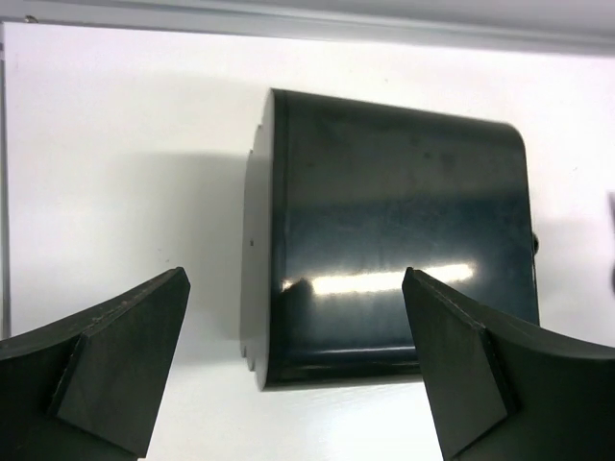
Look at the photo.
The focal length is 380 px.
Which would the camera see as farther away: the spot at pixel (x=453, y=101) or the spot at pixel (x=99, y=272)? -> spot at pixel (x=453, y=101)
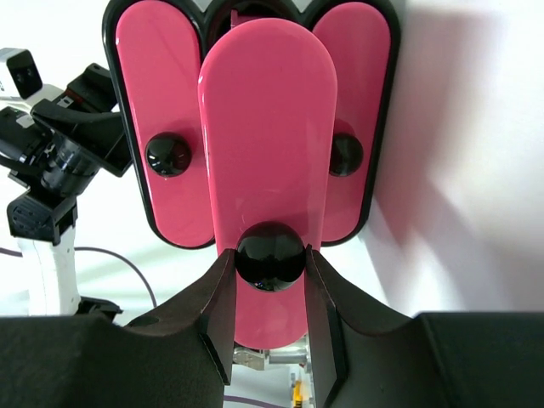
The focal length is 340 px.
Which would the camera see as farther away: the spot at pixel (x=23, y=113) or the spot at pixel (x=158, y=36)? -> spot at pixel (x=23, y=113)
